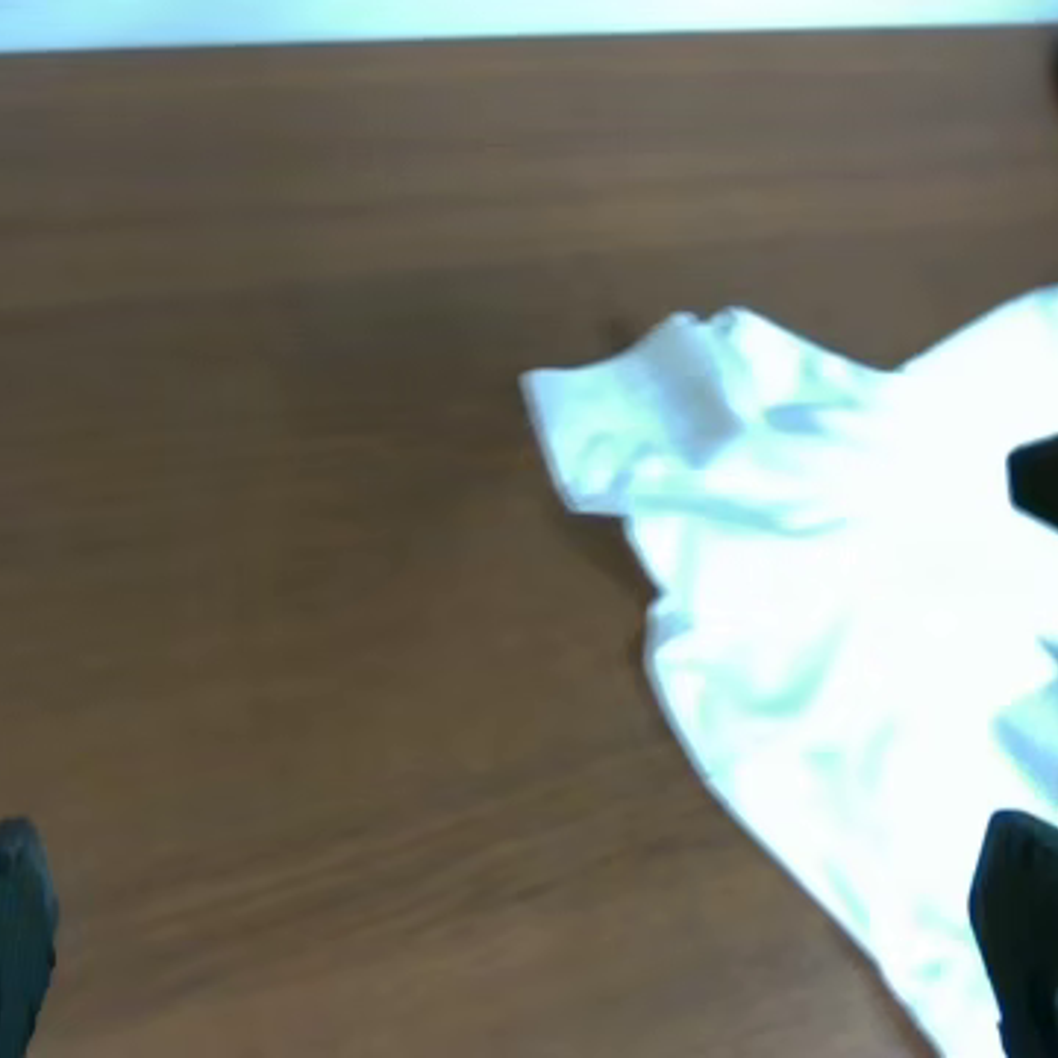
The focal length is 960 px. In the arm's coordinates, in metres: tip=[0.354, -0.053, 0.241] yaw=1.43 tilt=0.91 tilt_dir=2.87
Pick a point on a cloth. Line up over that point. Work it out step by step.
Cloth: at (918, 671)
Going straight down, the gripper lands at: (392, 949)
Gap right in the image ≈ 0.212 m
Gap up in the image ≈ 0.108 m
Image right, in the arm's axes = (cos(yaw), sin(yaw)) = (cos(1.43), sin(1.43)) = (0.140, 0.990)
Image up, in the arm's axes = (-sin(yaw), cos(yaw)) = (-0.990, 0.140)
Move = gap right × image right + gap up × image up = 0.212 × (0.140, 0.990) + 0.108 × (-0.990, 0.140) = (-0.077, 0.225) m
New position = tip + move = (0.354, -0.053) + (-0.077, 0.225) = (0.277, 0.172) m
Distance to move = √((-0.077)² + 0.225²) = 0.238 m
Already lined up (within 0.02 m)? 0.238 ≥ 0.02, so no
